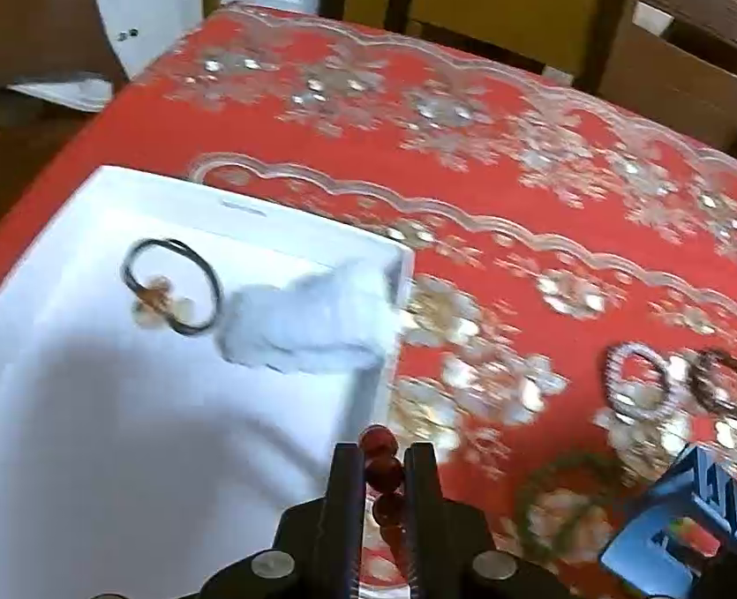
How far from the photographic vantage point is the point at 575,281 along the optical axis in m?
0.371

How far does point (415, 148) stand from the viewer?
1.424 feet

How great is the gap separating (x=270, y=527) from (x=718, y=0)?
3.325 feet

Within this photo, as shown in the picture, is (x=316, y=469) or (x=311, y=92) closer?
(x=316, y=469)

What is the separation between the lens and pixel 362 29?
56.5 centimetres

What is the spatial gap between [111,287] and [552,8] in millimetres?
893

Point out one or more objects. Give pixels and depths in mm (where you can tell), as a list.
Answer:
- white cloth (312,325): 257 mm
- red bead bracelet (387,497)
- red patterned cloth (564,223): 411 mm
- thin dark bangle (171,287)
- white open box (52,435): 237 mm

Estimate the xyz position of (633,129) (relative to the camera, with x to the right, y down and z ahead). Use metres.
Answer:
(0.299, -0.197, 0.544)

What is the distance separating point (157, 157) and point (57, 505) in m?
0.261

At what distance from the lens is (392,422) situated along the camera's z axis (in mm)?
281

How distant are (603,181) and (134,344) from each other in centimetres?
41.3

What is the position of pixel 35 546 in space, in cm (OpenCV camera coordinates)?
(-15.9, 11.4, 20.2)

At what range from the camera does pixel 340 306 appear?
0.854ft

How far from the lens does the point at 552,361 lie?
0.324 metres

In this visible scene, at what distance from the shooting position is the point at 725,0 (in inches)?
27.05

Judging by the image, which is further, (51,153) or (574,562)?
(51,153)

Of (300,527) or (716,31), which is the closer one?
(300,527)

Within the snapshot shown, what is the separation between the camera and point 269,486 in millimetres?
245
